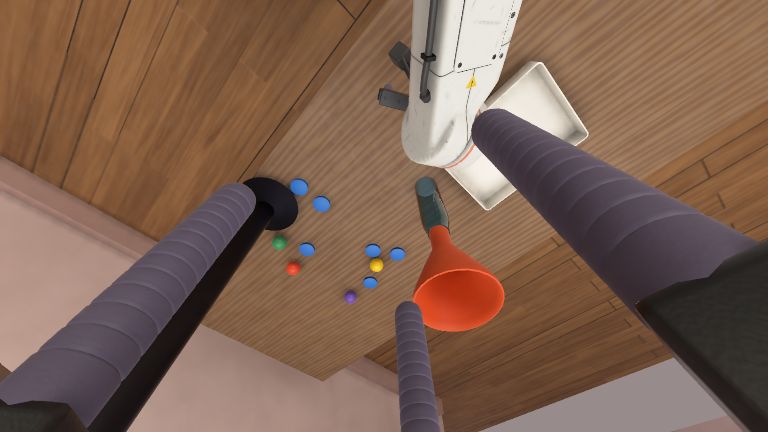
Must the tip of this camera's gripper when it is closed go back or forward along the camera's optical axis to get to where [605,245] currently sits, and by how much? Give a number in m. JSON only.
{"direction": "back", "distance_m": 0.097}

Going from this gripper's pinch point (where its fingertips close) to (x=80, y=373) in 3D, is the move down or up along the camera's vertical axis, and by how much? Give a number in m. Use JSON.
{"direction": "down", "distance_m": 0.029}

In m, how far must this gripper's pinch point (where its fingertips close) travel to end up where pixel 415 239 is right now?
0.644

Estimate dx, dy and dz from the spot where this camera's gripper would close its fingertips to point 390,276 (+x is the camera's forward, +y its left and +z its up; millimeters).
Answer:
(709, -23, -186)

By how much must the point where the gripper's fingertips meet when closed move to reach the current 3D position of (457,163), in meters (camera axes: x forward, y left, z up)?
(0.169, -0.086, 0.062)

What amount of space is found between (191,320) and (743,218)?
2667mm

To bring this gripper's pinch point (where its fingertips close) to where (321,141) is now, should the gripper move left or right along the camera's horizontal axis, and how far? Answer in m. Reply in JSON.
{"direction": "left", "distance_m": 0.141}

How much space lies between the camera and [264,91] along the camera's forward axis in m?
1.269

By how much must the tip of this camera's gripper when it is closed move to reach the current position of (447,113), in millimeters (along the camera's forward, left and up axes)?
(124, -65, 101)

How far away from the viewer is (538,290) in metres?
1.918

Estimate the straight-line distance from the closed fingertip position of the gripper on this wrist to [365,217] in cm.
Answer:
60.0

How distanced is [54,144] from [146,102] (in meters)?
0.606

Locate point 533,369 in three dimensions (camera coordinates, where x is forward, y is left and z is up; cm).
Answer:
(242.5, -132.5, -136.1)

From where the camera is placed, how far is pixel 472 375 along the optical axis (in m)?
2.486

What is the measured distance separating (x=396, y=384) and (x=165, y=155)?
2403 mm

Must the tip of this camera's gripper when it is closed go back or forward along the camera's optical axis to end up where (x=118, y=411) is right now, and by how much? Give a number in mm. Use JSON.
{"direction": "forward", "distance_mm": 154}

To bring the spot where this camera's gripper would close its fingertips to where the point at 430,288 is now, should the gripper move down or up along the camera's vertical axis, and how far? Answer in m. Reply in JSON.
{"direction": "down", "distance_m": 0.114}

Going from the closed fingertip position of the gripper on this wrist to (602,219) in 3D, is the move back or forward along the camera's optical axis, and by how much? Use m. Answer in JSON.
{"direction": "back", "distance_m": 0.095}

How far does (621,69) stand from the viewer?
55.0 cm

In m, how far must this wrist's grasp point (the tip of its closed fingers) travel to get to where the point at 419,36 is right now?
0.191
